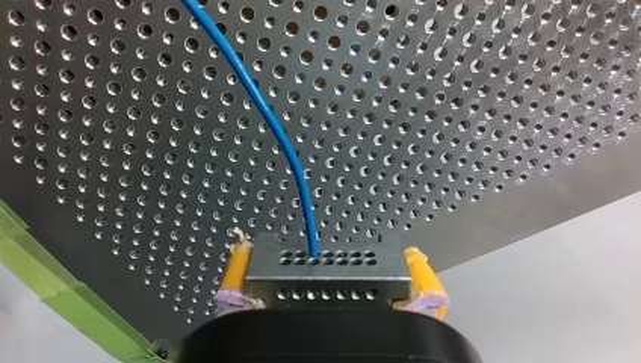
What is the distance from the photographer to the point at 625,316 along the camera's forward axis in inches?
19.52

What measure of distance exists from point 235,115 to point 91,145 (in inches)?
4.00

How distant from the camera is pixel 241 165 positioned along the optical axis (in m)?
0.337

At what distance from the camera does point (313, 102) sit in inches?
12.56

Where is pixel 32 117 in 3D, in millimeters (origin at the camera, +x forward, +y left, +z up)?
(301, 191, 51)

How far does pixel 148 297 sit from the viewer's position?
0.405m

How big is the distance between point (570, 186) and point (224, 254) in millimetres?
297

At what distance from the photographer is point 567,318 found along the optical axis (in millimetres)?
486

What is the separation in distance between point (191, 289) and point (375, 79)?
0.242 m

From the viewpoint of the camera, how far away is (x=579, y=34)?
12.15 inches

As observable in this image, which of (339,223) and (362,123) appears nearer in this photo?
(362,123)

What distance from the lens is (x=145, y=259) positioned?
379 mm

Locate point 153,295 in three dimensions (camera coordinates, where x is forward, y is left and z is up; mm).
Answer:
(404, 150, -90)

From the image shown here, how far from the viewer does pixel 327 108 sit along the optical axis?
12.65 inches

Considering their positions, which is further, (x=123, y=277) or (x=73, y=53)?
(x=123, y=277)

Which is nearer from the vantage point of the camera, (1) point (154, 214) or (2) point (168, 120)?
(2) point (168, 120)

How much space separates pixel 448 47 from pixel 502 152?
104 mm

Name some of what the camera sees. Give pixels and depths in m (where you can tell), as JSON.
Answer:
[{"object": "connector", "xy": [303, 286]}, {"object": "green tape", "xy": [52, 276], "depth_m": 0.379}, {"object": "blue cable", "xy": [278, 129]}]
